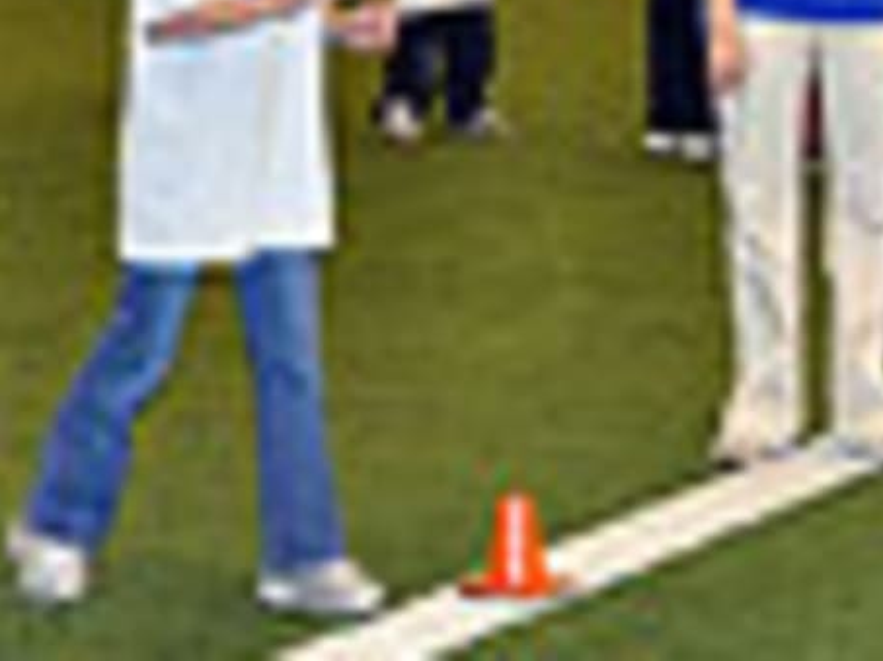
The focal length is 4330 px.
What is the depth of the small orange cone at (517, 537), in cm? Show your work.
Edges: (512, 489), (511, 599)
Real size ≈ 19.0 cm
Size in the image = √((512 − 511)² + (599 − 489)²) = 110 px
Depth = focal length × real size ÷ size in the image = 4330 × 19.0 ÷ 110 = 747.9 cm
